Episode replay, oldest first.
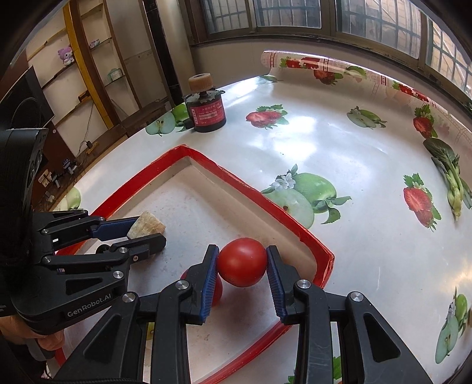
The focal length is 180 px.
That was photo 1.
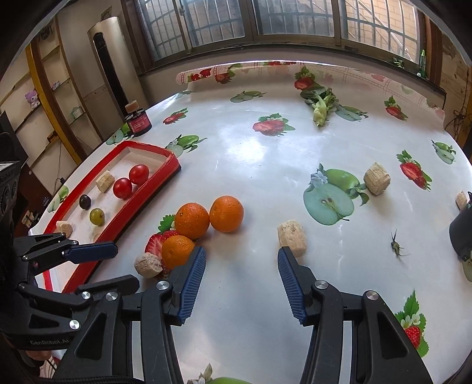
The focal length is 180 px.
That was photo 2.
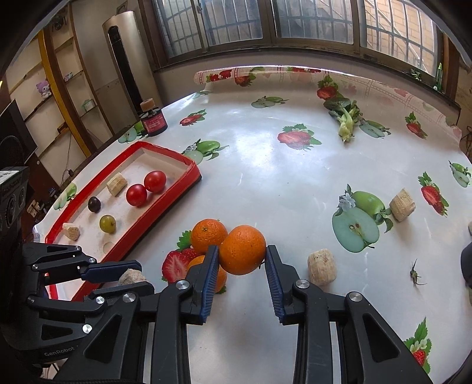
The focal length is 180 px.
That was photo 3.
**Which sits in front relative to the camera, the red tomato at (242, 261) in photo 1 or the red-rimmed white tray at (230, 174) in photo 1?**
the red tomato

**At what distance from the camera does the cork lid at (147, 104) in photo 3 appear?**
33 cm

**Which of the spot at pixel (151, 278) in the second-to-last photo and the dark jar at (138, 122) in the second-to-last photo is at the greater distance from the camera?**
the dark jar at (138, 122) in the second-to-last photo

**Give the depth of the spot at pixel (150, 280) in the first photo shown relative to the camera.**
14 cm

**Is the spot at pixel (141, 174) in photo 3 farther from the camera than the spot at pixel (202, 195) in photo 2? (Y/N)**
Y

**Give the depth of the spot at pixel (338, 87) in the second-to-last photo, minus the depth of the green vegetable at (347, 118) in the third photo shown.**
10 cm

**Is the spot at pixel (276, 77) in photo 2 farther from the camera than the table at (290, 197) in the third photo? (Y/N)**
Y

